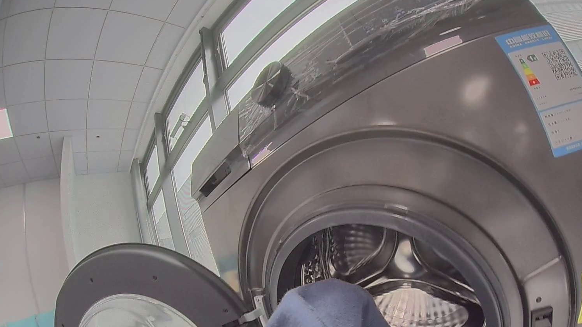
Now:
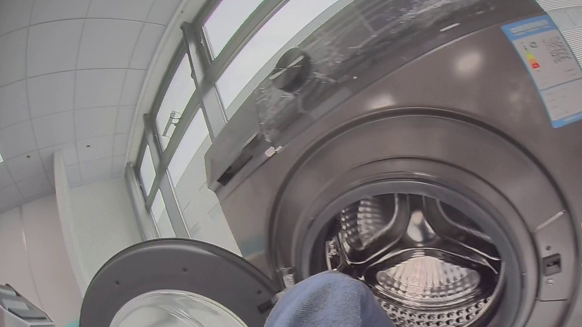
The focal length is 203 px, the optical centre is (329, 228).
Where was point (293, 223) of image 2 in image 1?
[265, 243]
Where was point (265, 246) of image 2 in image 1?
[238, 264]
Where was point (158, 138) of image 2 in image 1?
[167, 139]
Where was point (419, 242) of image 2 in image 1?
[406, 273]
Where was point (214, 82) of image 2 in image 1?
[225, 90]
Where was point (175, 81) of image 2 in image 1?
[189, 84]
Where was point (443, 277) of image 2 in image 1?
[431, 311]
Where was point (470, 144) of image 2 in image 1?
[451, 173]
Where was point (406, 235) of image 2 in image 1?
[393, 264]
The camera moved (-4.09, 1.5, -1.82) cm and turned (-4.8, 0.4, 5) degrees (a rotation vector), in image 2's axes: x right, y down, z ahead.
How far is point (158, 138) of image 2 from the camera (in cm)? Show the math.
In image 1: (167, 139)
Lens distortion: too large to triangulate
Depth by eye ≈ 212.2 cm
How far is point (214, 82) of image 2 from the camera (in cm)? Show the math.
In image 1: (225, 90)
Lens distortion: too large to triangulate
Depth by eye ≈ 133.6 cm
